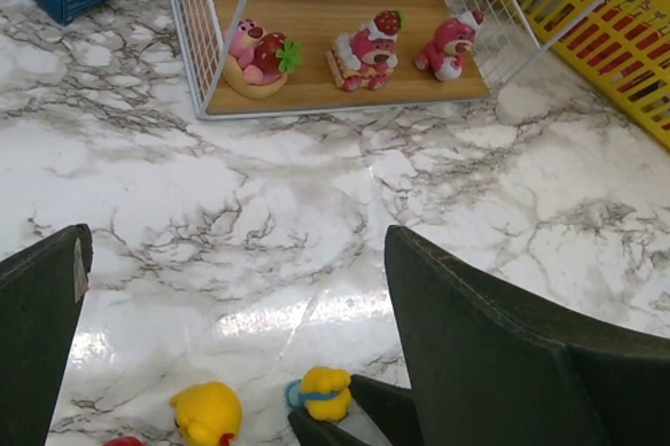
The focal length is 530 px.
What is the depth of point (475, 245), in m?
0.445
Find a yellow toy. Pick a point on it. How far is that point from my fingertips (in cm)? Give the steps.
Where the fingertips would meet: at (235, 238), depth ≈ 14.9 cm
Yellow toy: at (208, 410), depth ≈ 28.1 cm
Forward = object depth − fingertip depth = 28.1 − 14.9 = 13.2 cm
Right of the fingertips ≈ -2.0 cm
Down from the fingertips ≈ 10.9 cm
Straight-line distance = √(forward² + right² + down²) = √(13.2² + (-2.0)² + 10.9²) = 17.2 cm
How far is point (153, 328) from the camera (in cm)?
34.1
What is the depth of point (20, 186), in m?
0.356
